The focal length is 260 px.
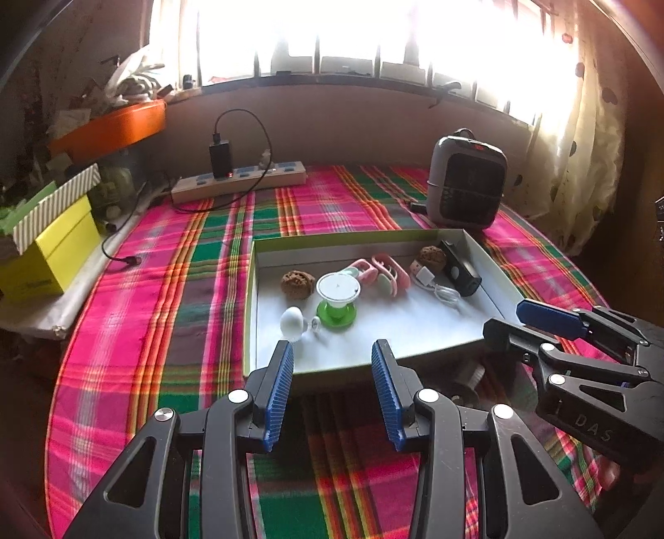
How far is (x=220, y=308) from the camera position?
0.723 ft

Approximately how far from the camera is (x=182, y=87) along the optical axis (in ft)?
1.323

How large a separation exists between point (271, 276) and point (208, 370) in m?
0.113

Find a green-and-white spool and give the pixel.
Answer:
[337,295]

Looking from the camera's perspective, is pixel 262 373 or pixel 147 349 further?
pixel 147 349

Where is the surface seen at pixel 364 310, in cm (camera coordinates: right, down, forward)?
(2.9, 2.5, 22.4)

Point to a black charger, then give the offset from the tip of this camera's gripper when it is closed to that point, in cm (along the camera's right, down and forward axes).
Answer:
(220, 159), offset (-19.9, -25.5, 26.2)

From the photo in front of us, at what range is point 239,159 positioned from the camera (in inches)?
20.52

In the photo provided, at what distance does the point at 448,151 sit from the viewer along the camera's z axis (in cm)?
28.0

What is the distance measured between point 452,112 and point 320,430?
718mm

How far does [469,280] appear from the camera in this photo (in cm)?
22.5

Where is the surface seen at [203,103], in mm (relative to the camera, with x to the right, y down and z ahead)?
(-295, -410, 428)

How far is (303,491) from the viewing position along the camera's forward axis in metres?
0.115

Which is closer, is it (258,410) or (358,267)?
(258,410)

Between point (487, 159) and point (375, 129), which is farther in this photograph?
point (375, 129)

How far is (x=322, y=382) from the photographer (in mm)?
150

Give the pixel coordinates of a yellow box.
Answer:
(45,253)

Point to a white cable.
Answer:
(439,290)

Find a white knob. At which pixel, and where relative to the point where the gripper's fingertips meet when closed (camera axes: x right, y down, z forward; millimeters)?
[291, 324], offset (-29, -4, 52)

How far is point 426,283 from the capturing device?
24.2 cm

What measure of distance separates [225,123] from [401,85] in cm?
41.9

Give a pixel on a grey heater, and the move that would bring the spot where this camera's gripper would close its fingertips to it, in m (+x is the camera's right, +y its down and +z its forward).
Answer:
[466,182], offset (0.185, -0.170, 0.165)
